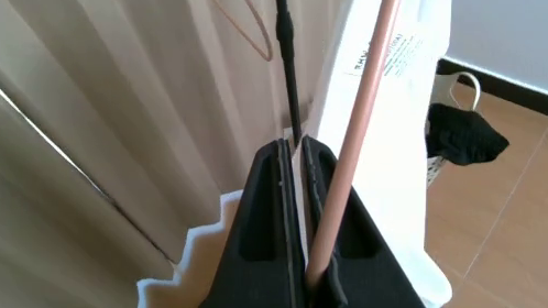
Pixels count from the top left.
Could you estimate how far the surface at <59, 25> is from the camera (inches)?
25.2 in.
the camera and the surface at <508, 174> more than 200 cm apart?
no
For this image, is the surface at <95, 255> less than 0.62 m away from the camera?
no
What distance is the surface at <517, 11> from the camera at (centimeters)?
I'd say 133.0 cm.
